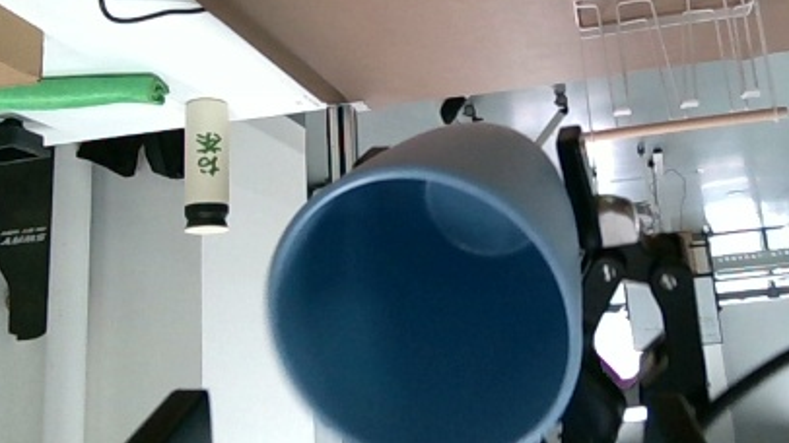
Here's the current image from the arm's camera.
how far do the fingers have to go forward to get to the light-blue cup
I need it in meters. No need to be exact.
0.05 metres
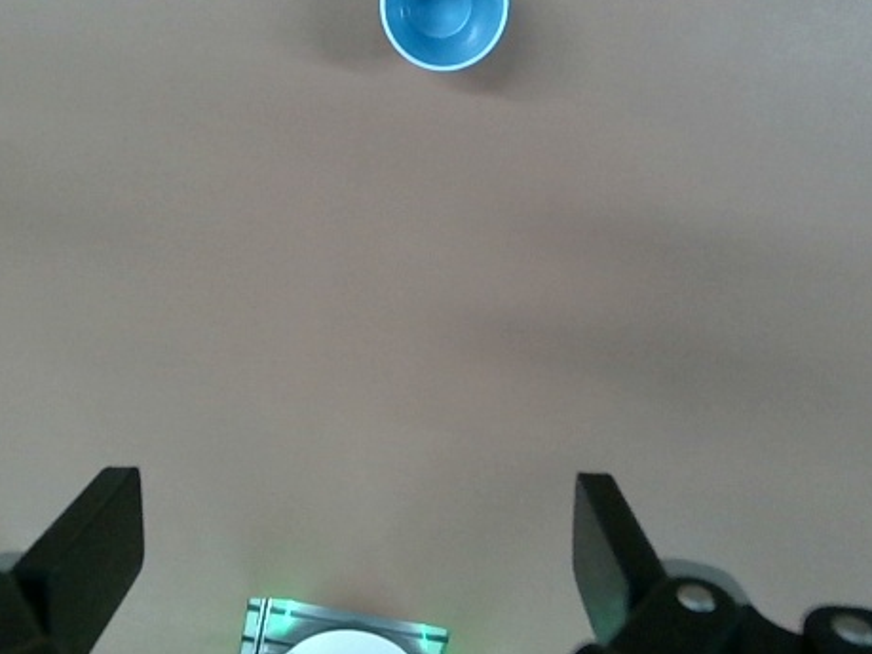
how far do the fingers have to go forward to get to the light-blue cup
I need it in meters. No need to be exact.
0.40 metres
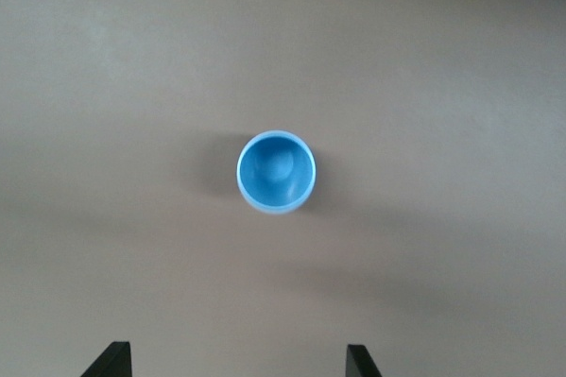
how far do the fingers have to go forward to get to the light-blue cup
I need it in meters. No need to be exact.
0.31 metres
